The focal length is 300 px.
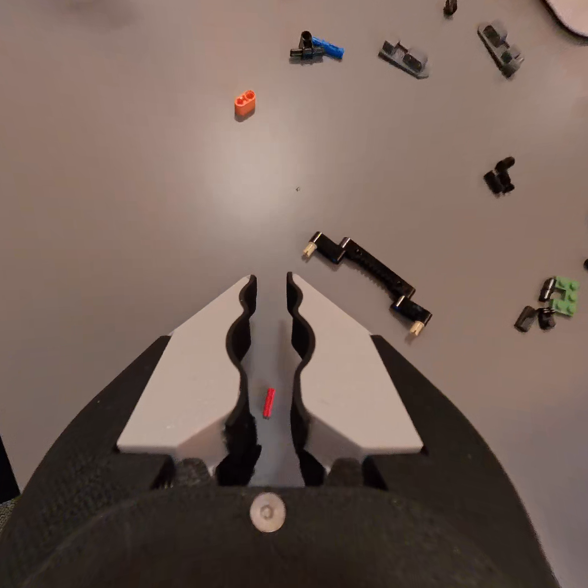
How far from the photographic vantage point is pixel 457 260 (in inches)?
8.15

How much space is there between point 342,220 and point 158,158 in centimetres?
12.3

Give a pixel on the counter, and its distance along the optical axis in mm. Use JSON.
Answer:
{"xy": [109, 181], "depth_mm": 178}

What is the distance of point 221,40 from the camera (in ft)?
0.68

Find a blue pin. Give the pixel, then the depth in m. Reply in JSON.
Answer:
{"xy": [333, 50], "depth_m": 0.215}

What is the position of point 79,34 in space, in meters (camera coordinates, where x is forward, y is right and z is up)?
(0.192, -0.141, 0.169)

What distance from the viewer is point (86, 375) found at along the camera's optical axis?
15.6 cm

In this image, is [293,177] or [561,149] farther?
[561,149]

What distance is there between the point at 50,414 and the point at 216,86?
0.22 m

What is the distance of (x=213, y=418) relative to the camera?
2.60 inches

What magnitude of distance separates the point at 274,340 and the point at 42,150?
0.601ft

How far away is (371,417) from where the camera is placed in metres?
0.07

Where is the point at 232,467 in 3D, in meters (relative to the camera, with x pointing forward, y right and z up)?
(0.160, -0.035, -0.097)

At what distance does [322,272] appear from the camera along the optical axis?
0.625 feet

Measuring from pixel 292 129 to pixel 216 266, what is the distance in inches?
4.21

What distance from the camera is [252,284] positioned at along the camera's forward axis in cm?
12.4

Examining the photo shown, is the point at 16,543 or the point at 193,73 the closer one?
the point at 16,543

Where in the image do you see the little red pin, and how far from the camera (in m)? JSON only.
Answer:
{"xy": [269, 403], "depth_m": 0.166}

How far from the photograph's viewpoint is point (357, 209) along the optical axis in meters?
0.20
